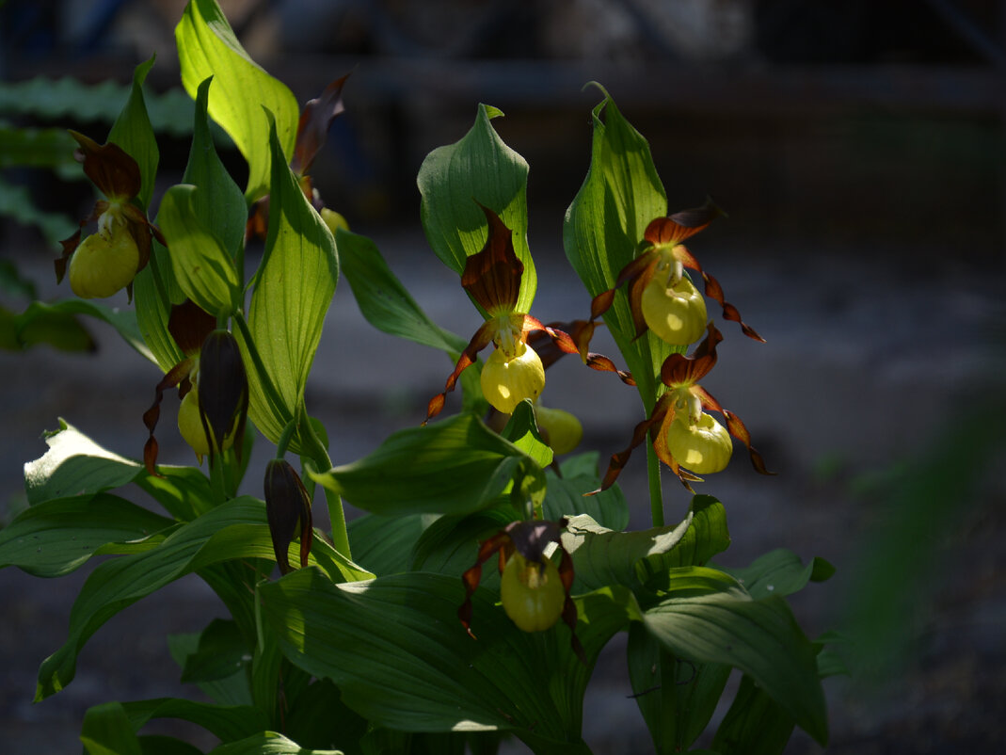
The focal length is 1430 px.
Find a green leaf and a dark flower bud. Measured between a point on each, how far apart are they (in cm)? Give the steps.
Green leaf: at (168, 567), depth ≈ 64.3 cm
Dark flower bud: at (221, 390), depth ≈ 60.9 cm
Difference across the image ≈ 8.5 cm
Depth difference = 64.3 - 60.9 = 3.4 cm
Distance = sqrt(difference across the image^2 + depth difference^2) = sqrt(8.5^2 + 3.4^2) = 9.2 cm
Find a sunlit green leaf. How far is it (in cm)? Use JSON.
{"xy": [288, 297], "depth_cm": 64.5}
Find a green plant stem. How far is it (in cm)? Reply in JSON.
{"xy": [331, 495], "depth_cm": 67.5}
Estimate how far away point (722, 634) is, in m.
0.599
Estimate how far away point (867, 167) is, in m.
0.397
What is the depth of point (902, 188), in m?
0.397
